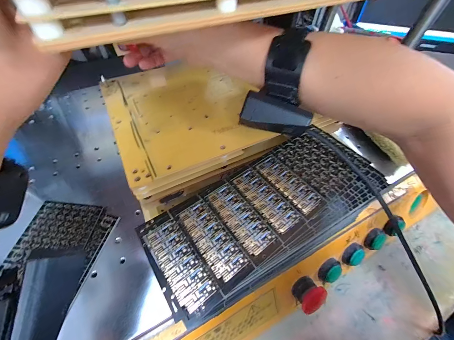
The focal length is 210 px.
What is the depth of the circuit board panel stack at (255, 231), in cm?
19.3
